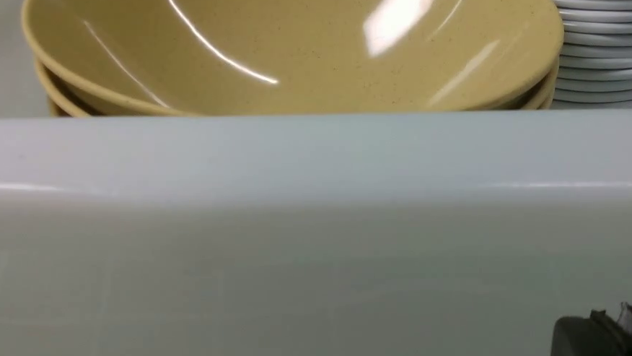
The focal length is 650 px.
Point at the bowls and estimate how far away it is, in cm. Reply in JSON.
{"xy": [290, 27], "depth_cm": 36.6}
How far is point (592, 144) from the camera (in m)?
0.150
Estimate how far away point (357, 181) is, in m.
0.146
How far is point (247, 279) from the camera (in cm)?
16.6
